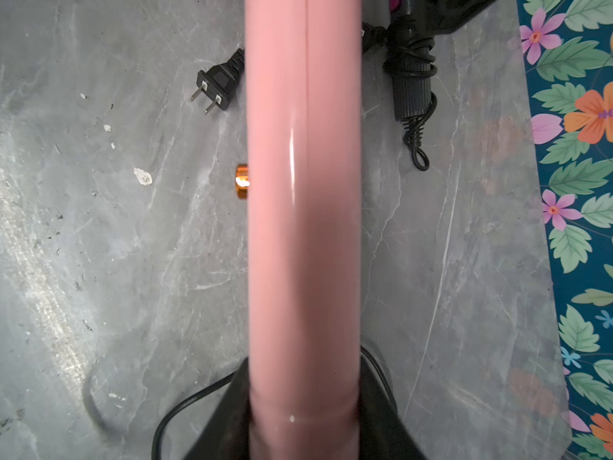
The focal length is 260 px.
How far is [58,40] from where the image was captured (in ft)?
0.518

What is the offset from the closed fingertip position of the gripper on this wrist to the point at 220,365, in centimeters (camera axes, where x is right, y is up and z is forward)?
(-6.9, -5.7, 11.9)

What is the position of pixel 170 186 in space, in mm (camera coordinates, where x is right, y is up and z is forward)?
(-104, 31, 191)

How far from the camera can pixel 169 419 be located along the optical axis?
0.199 meters

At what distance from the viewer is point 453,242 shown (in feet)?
1.095

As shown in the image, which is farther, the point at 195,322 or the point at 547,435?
the point at 547,435

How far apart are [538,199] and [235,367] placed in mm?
495

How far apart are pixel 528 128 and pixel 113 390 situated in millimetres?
577

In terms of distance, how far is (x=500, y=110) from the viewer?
365 millimetres

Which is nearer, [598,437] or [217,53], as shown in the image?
[217,53]

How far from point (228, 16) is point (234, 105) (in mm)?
65

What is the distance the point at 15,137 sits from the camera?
152 mm

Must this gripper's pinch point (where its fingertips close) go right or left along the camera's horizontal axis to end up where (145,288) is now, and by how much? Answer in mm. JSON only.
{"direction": "left", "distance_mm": 117}

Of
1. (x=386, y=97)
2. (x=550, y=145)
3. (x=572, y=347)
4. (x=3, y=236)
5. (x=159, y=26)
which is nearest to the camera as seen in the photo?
(x=3, y=236)

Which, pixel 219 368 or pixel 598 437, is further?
pixel 598 437

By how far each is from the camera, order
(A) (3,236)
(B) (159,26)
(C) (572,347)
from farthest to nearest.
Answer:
1. (C) (572,347)
2. (B) (159,26)
3. (A) (3,236)

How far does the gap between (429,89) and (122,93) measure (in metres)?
0.263

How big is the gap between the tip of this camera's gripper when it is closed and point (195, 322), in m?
0.140

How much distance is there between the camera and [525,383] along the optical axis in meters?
0.428

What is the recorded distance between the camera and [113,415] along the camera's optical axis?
183 millimetres

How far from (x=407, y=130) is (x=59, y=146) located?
29.9cm

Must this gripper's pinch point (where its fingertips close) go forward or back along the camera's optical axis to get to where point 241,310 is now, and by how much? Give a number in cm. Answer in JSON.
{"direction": "forward", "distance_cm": 12.4}

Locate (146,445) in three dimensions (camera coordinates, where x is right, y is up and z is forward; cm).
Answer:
(-12.2, -15.3, 19.4)

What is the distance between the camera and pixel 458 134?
0.328 m

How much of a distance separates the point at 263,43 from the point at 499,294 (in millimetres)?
449

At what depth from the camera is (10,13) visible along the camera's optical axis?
14.8 cm

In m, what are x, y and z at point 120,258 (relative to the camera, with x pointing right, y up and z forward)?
(-0.134, -0.019, 0.180)
